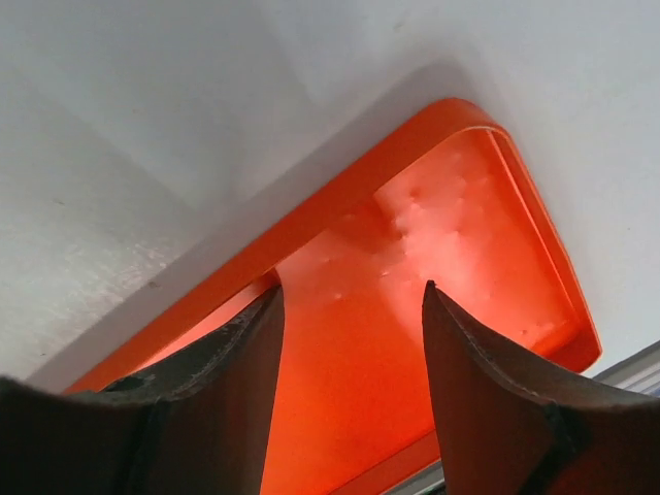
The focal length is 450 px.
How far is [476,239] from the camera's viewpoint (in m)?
0.164

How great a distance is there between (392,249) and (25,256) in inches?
4.21

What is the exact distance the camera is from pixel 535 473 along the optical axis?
5.8cm

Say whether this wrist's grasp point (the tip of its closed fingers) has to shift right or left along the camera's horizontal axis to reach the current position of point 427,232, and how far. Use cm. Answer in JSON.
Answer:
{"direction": "right", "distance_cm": 2.6}

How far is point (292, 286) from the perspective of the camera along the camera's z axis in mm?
152

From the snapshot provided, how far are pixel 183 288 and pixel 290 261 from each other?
0.112 feet

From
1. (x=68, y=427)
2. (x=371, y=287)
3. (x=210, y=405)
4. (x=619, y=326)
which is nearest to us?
(x=68, y=427)

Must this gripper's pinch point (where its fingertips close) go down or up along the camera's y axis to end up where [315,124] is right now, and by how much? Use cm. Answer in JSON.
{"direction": "up", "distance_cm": 4.9}

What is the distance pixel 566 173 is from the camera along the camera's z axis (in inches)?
6.16

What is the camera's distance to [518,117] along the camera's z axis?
0.439 feet

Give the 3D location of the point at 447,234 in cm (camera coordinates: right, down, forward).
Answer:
(4.2, -0.5, 15.7)

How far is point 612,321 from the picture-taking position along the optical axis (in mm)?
248

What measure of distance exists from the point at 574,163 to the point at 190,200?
0.429 feet

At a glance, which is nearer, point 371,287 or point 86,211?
point 86,211

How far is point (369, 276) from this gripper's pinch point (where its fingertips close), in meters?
0.015

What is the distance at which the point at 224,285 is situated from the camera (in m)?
0.137

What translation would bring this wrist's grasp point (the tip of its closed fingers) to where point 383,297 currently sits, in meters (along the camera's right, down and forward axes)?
(0.013, 0.002, 0.022)

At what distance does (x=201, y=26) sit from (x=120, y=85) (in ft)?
0.072

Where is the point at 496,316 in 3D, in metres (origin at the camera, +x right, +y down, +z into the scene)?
(0.078, 0.032, 0.204)

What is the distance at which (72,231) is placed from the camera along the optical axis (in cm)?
11.9

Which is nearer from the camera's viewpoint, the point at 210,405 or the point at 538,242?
the point at 210,405

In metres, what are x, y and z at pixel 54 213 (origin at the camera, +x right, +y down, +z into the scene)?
(-0.069, -0.008, 0.115)

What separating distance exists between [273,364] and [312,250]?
0.122 feet

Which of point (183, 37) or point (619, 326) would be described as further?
point (619, 326)

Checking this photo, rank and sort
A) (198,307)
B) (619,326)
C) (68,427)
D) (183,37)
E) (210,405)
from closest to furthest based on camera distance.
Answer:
1. (68,427)
2. (210,405)
3. (183,37)
4. (198,307)
5. (619,326)

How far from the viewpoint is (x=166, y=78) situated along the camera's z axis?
10.1cm

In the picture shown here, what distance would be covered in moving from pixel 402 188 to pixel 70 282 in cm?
10.0
